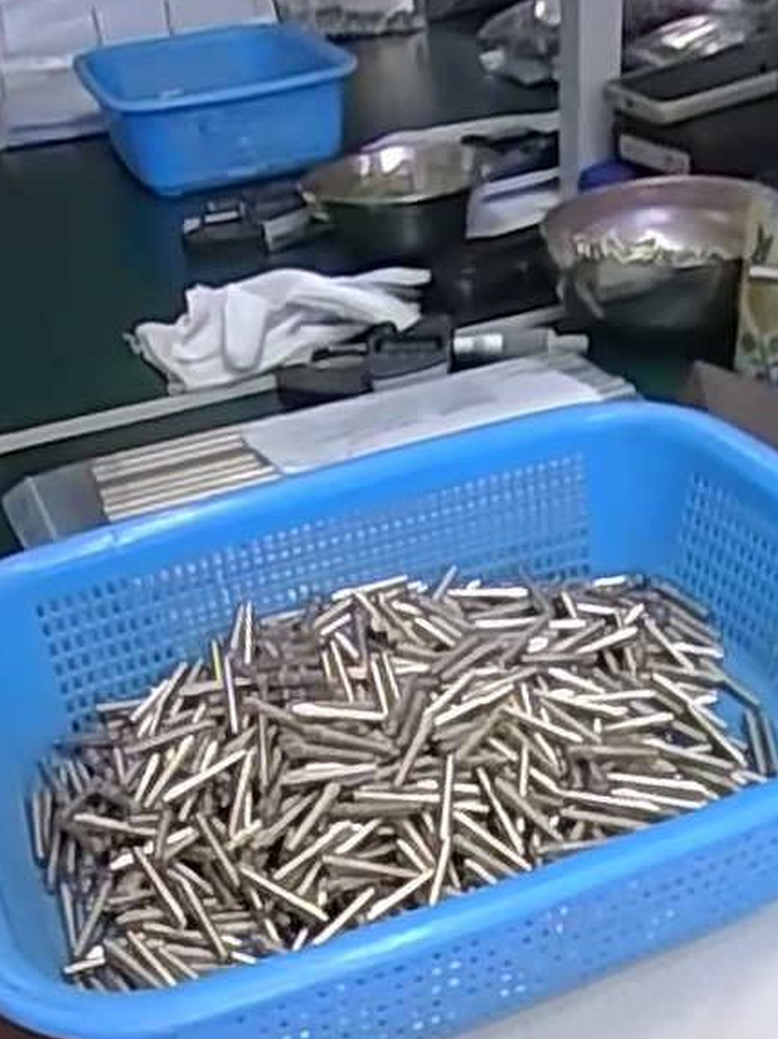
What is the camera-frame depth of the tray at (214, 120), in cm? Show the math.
Edge pixels: (96, 103), (355, 64)
True span parallel to the image plane ≈ 23.6 cm
Apparent span = √((355 − 96)² + (103 − 64)²) = 262 px
Focal length ≈ 1210 px
Distance = focal length × true span / apparent span = 1210 × 23.6 / 262 = 109.0 cm
